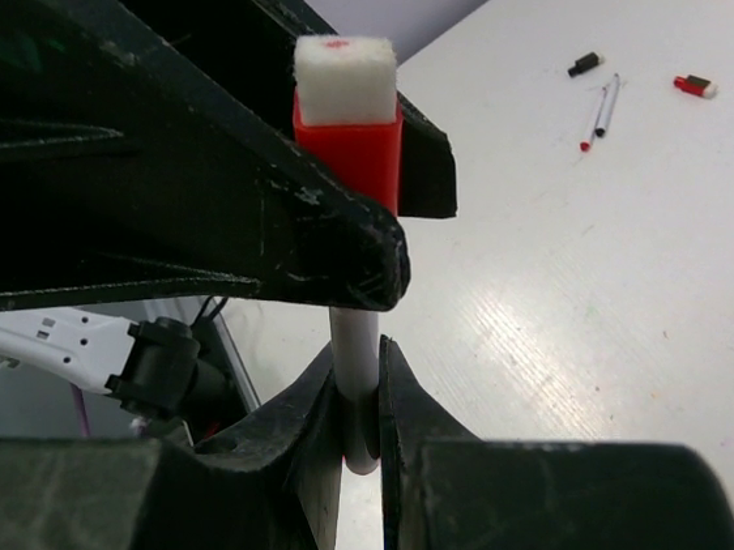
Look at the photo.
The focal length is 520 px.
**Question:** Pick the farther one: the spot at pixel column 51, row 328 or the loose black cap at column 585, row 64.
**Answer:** loose black cap at column 585, row 64

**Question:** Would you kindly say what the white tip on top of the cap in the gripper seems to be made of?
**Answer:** It seems to be made of soft felt.

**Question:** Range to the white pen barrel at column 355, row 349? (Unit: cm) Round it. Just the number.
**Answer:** 10

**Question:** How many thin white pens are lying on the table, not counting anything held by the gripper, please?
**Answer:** There are two thin white pens lying on the table.

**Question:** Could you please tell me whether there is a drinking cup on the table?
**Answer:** No, there isn't one.

